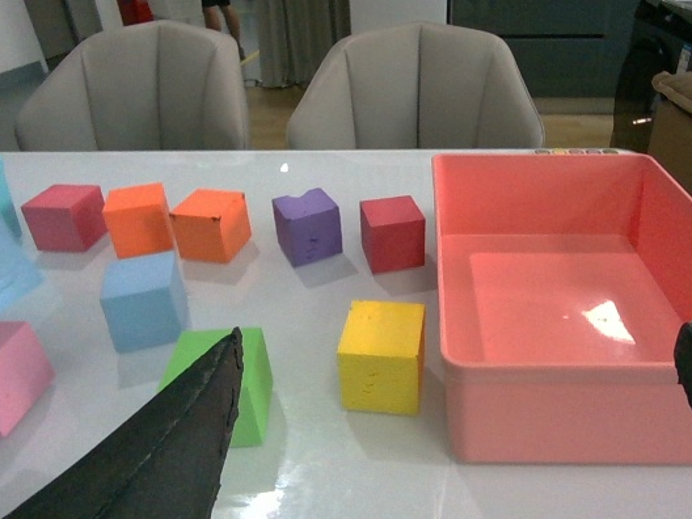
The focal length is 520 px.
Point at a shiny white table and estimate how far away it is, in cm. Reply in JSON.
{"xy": [355, 465], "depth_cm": 36.7}
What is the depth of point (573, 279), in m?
0.55
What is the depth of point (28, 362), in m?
0.41
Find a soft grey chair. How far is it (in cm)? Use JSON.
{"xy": [133, 88], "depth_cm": 108.9}
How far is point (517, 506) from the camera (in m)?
0.34
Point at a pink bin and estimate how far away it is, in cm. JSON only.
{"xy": [565, 414], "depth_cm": 32.6}
